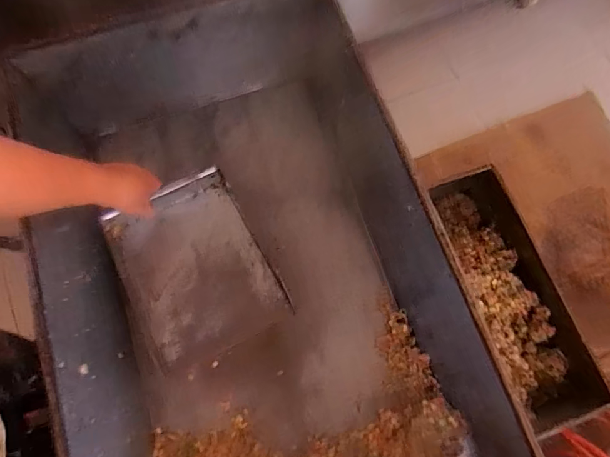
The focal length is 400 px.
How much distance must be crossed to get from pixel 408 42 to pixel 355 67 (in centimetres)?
147.7

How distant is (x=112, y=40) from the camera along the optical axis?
53.5 cm

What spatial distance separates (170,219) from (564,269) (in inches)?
58.18

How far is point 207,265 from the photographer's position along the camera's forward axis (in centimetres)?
64.3

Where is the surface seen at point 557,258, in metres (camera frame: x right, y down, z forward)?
(0.943, 0.117, 1.533)

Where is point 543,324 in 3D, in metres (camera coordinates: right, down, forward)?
(0.403, 0.166, 0.685)

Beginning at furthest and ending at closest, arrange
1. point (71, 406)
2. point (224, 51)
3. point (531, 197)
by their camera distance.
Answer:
point (531, 197) → point (224, 51) → point (71, 406)

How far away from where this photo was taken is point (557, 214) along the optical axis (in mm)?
1533

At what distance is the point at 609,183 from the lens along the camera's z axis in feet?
4.73

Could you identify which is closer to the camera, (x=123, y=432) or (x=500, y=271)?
(x=123, y=432)

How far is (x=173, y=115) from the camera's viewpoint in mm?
699

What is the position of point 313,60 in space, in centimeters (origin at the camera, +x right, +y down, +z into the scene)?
(1.3, -28.3, 69.1)

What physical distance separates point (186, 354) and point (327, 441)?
0.24m

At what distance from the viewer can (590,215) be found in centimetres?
147.6

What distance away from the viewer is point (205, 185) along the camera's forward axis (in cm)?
66.1

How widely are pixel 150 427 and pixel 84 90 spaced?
19.97 inches

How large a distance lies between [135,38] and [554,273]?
158.9 cm

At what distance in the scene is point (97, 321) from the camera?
50.1 centimetres

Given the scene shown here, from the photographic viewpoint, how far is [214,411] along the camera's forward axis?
1.848 ft

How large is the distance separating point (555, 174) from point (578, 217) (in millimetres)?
177

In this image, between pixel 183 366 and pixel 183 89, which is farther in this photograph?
pixel 183 89

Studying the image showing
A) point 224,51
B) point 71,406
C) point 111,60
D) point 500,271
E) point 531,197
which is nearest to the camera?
point 71,406

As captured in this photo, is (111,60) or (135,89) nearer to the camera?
(111,60)
